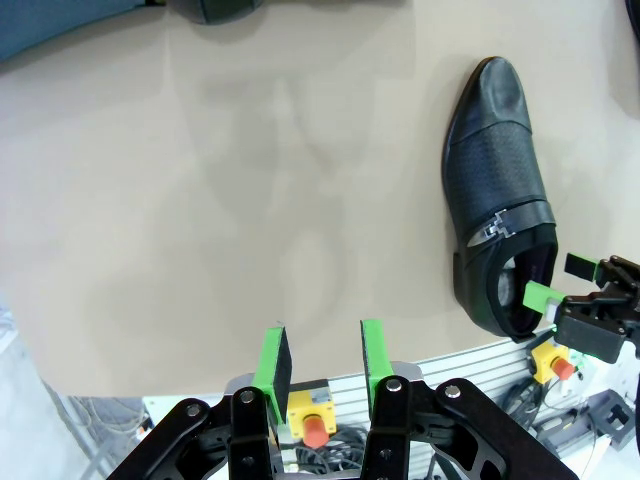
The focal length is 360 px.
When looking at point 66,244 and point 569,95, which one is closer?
point 66,244

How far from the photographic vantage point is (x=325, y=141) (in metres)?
0.312

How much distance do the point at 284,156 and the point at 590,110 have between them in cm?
38.2

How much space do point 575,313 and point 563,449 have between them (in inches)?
36.42

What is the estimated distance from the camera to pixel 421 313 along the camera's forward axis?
391 millimetres

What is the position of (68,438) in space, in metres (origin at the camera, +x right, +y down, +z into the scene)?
(-1.290, 0.978, 1.329)

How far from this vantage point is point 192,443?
0.089 metres

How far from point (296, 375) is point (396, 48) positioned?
35.4 cm

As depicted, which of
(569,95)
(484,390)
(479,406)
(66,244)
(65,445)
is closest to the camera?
(479,406)

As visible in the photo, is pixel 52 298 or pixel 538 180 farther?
pixel 52 298

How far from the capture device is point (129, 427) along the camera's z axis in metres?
1.420

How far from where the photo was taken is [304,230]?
33.6 centimetres

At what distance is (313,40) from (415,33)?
0.096 m

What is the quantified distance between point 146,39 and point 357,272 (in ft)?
0.978

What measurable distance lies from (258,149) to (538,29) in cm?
33.5

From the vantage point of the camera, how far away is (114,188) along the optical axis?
29.2cm

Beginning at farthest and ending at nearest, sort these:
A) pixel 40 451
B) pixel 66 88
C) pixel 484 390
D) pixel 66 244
pixel 40 451, pixel 484 390, pixel 66 244, pixel 66 88

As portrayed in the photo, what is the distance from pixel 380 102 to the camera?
30.8 cm

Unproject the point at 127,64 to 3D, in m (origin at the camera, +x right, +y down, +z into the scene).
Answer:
(-0.170, -0.159, 0.257)

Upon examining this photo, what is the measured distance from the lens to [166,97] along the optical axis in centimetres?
27.5

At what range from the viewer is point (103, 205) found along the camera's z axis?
0.294 meters

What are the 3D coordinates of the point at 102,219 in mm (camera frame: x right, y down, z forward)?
(-207, -25, 299)

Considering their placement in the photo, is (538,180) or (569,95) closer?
(538,180)
